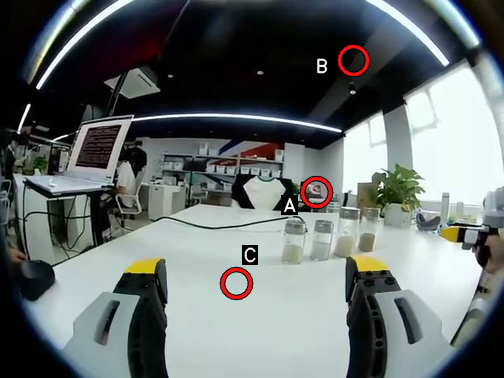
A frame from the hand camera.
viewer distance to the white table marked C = 0.8 feet
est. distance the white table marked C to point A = 10.7 feet
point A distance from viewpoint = 10.7 feet
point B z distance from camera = 5.0 feet
